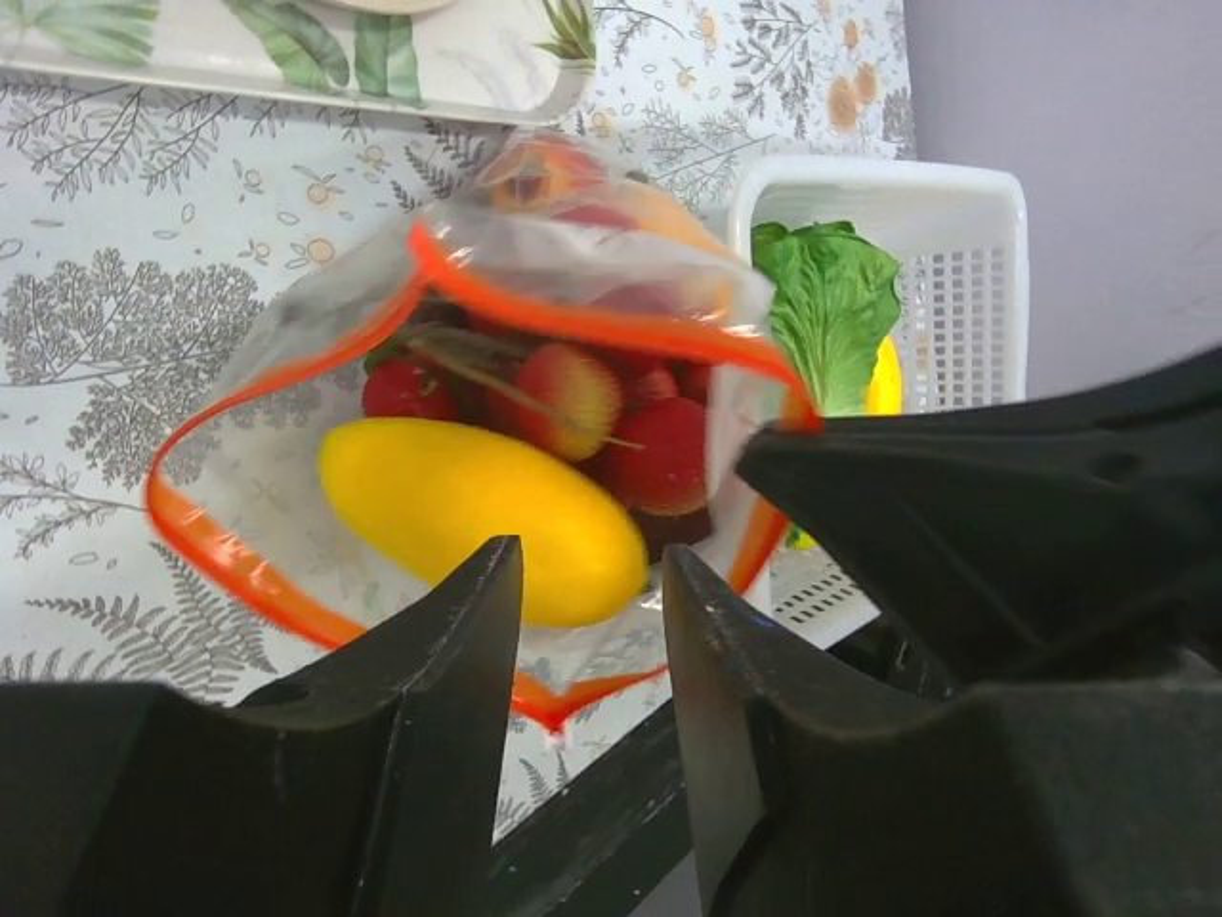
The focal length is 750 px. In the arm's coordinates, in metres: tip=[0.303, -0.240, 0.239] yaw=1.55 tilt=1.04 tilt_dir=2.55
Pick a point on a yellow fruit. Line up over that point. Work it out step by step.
Yellow fruit: pixel (426, 488)
Where the gripper would land: (237, 481)
Gap right in the picture: about 0.019 m
Gap up in the picture: about 0.005 m
Picture right, in the arm's axes = (cos(yaw), sin(yaw)) = (cos(1.55), sin(1.55)) = (0.021, 1.000)
Picture up, in the arm's axes = (-sin(yaw), cos(yaw)) = (-1.000, 0.021)
Move = gap right * picture right + gap up * picture up = 0.019 * (0.021, 1.000) + 0.005 * (-1.000, 0.021) = (-0.005, 0.019) m
Target = tip + move = (0.303, -0.240) + (-0.005, 0.019) = (0.298, -0.221) m
Distance to move = sqrt((-0.005)^2 + 0.019^2) = 0.01965 m
Lined up already (within 0.02 m)? 0.01965 < 0.02, so yes
